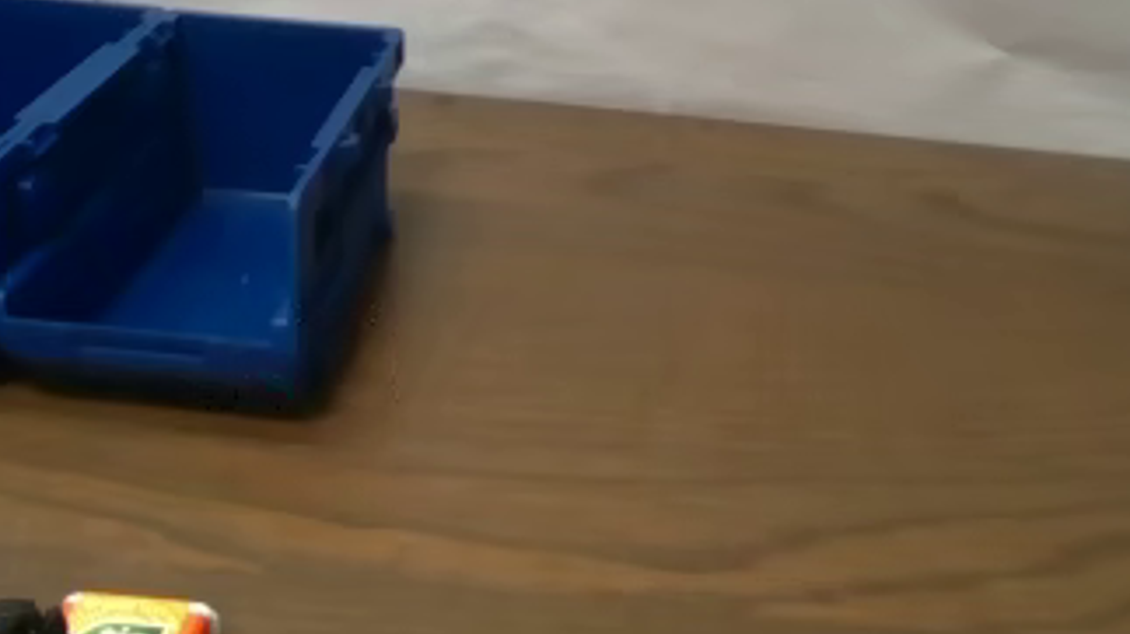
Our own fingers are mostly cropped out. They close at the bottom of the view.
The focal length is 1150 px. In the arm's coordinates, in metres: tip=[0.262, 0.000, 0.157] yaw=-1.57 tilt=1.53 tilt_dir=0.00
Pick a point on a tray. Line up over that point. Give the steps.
Tray: at (169, 338)
Going straight down, the gripper lands: below the picture
Offset right in the picture: about -0.132 m
Offset up in the picture: about 0.218 m
Picture right, in the arm's axes = (cos(yaw), sin(yaw)) = (cos(-1.57), sin(-1.57)) = (0.001, -1.000)
Picture up, in the arm's axes = (-sin(yaw), cos(yaw)) = (1.000, 0.001)
Move = offset right * picture right + offset up * picture up = -0.132 * (0.001, -1.000) + 0.218 * (1.000, 0.001) = (0.218, 0.132) m
Goal = tip + move = (0.262, 0.000) + (0.218, 0.132) = (0.480, 0.132) m
Distance to move = sqrt(0.218^2 + 0.132^2) = 0.255 m
Lined up already (within 0.02 m)? 0.255 >= 0.02, so no
